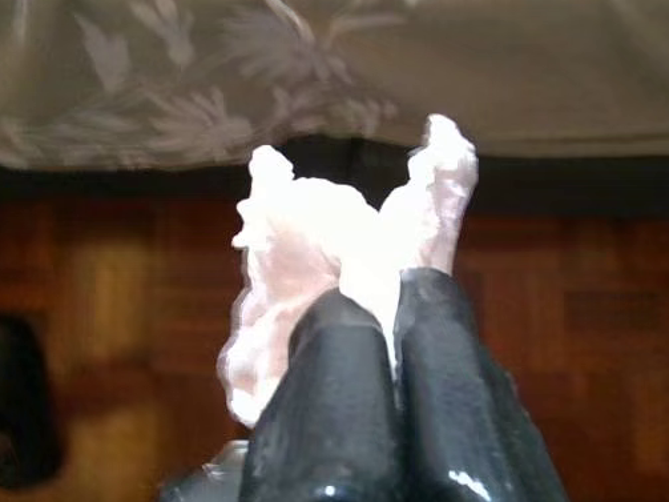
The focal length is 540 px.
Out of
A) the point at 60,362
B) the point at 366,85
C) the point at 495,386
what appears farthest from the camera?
the point at 60,362

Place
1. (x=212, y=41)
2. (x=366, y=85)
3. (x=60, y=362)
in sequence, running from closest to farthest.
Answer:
(x=212, y=41) < (x=366, y=85) < (x=60, y=362)

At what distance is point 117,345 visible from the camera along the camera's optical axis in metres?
0.676

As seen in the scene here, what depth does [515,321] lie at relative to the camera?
30.15 inches

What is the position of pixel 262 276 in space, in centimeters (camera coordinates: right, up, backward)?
(-1.6, -0.6, -11.6)

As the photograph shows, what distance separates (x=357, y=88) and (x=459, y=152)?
0.268 metres

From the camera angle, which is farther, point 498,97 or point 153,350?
point 153,350

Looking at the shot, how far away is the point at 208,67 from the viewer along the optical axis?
0.336 meters

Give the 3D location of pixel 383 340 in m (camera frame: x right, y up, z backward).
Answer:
(0.006, -0.012, -0.070)

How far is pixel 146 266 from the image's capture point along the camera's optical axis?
27.04 inches

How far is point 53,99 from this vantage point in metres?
0.346

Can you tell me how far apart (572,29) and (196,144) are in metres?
0.282

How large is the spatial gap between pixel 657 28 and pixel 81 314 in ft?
2.197

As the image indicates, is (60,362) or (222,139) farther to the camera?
(60,362)

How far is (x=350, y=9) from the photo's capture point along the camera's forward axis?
31.3cm

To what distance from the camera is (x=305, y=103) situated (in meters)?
0.385

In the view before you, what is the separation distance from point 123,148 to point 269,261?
0.345m

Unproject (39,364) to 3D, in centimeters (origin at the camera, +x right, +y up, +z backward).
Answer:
(-37.1, -14.2, -67.4)

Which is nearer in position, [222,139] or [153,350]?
[222,139]

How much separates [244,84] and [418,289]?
30.8cm

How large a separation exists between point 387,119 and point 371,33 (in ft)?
0.297

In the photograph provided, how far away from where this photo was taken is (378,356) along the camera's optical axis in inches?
2.52

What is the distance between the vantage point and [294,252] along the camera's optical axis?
0.111 meters
